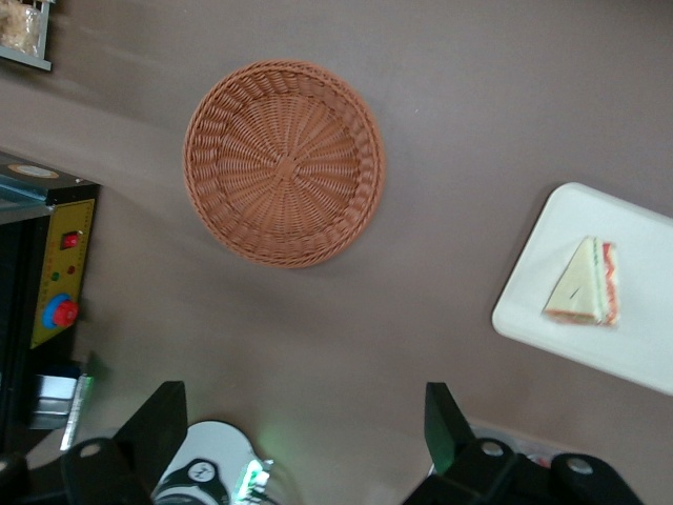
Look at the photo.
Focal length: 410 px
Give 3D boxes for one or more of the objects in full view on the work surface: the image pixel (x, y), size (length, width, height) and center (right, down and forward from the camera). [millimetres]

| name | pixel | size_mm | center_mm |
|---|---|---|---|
| round wicker basket | [284, 164] | [283, 281, 57] | [-77, -125, 613] |

